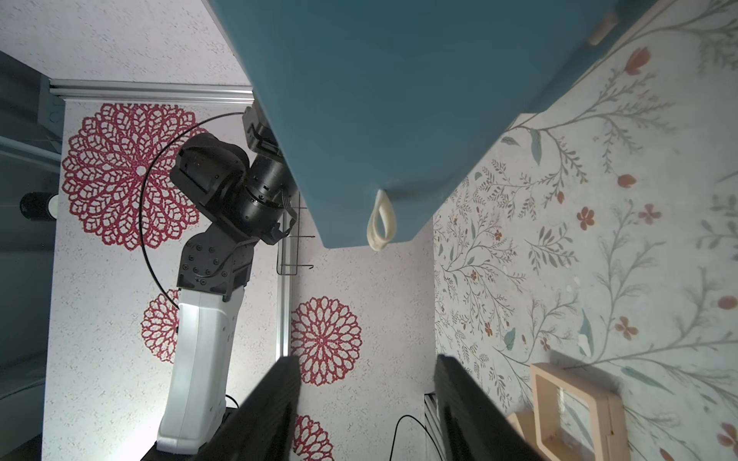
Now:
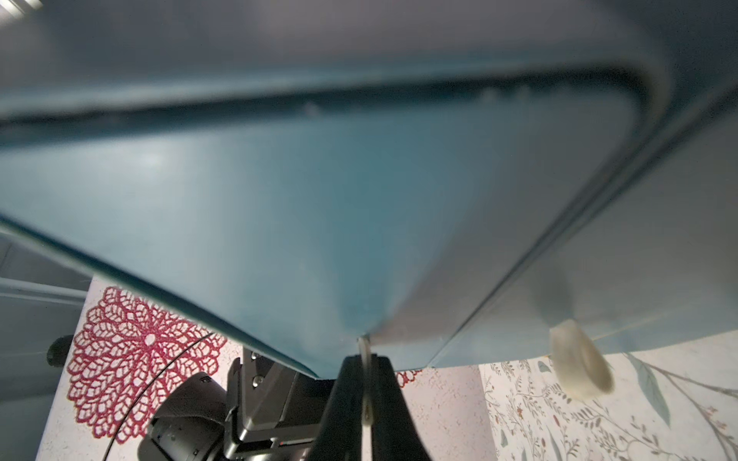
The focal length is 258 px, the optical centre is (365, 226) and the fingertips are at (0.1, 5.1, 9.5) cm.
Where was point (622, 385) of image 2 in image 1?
[522, 154]
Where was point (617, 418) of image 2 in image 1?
[513, 180]
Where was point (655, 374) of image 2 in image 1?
[541, 133]
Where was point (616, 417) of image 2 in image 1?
[513, 180]
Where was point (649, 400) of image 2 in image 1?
[533, 154]
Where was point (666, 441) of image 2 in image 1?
[535, 176]
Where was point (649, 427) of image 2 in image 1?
[528, 173]
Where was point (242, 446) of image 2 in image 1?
[261, 143]
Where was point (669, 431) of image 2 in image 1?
[538, 168]
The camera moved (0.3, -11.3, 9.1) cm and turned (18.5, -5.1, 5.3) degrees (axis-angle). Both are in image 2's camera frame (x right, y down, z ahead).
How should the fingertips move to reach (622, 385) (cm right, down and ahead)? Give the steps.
In image 1: (522, 154)
Lens distortion: small, but non-square pixels can throw off triangulation
Depth by eye ≈ 19.9 cm
Right of the camera ≈ 19.9 cm
Down from the camera ≈ 11.5 cm
From the fingertips = (right, down, depth) − fingertips = (19.9, 11.5, 19.9) − (0.1, 5.1, 9.5) = (19.8, 6.4, 10.4) cm
Between the fingers? no
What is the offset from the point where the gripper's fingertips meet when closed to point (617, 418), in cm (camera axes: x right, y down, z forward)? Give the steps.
In image 1: (513, 180)
Lens distortion: small, but non-square pixels can throw off triangulation
Depth by eye ≈ 20.5 cm
Right of the camera ≈ 20.0 cm
Down from the camera ≈ 14.3 cm
From the fingertips = (right, down, depth) − fingertips = (20.0, 14.3, 20.5) − (0.1, 5.1, 9.5) = (19.9, 9.2, 11.0) cm
Between the fingers? no
